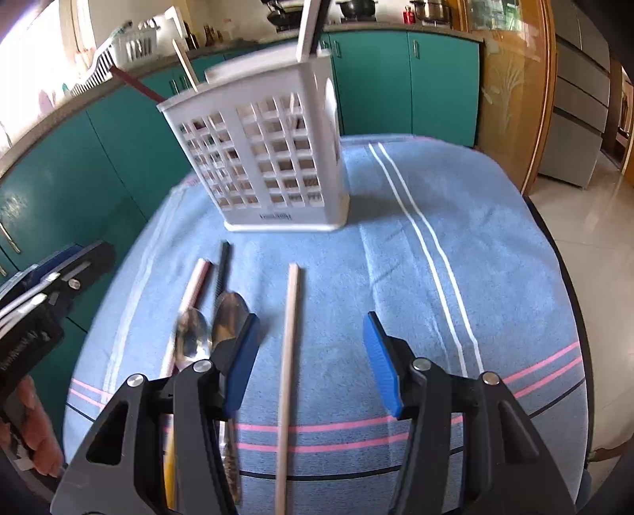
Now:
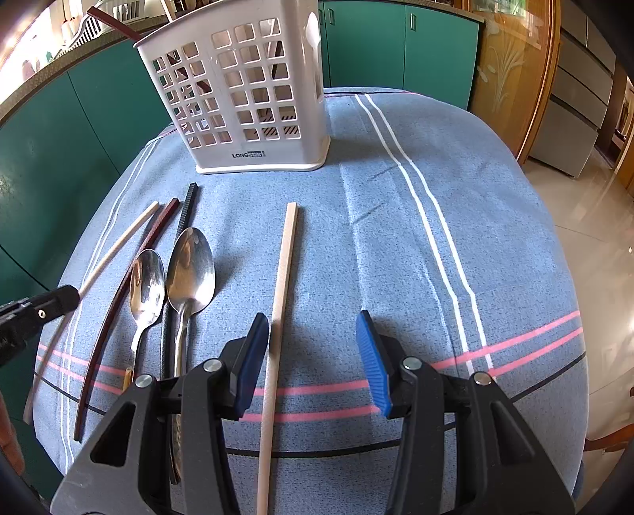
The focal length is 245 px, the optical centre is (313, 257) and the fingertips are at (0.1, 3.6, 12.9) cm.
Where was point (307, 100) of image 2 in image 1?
[328, 168]
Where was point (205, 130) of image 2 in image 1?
[233, 192]
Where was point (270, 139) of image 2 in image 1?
[295, 204]
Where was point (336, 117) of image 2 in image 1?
[352, 170]
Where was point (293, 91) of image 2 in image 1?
[315, 161]
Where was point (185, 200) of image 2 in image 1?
[219, 260]
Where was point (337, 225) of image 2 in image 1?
[359, 286]
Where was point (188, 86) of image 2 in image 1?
[215, 152]
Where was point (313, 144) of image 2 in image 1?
[334, 207]
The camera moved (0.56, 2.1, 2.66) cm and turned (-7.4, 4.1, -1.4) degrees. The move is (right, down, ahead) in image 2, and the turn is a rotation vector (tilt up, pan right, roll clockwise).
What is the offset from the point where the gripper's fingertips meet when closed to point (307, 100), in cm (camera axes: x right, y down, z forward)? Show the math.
Match in image 1: (328, 168)
Lens distortion: too large to triangulate
Depth by eye: about 15.2 cm
Right of the camera: about -0.4 cm
Down from the camera: about -11.4 cm
Offset = (right, down, depth) - fingertips = (-0.4, -11.4, 15.2) - (0.1, 3.6, 12.9) = (-0.5, -15.0, 2.3) cm
Would closing now pinch that exact spot? no
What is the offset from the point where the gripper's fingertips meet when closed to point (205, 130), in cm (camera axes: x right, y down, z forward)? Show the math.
Match in image 1: (233, 192)
Lens distortion: too large to triangulate
Depth by eye: about 18.1 cm
Right of the camera: about -9.7 cm
Down from the camera: about -11.2 cm
Offset = (right, down, depth) - fingertips = (-9.7, -11.2, 18.1) - (0.1, 3.6, 12.9) = (-9.8, -14.8, 5.2) cm
Would closing now pinch that exact spot? no
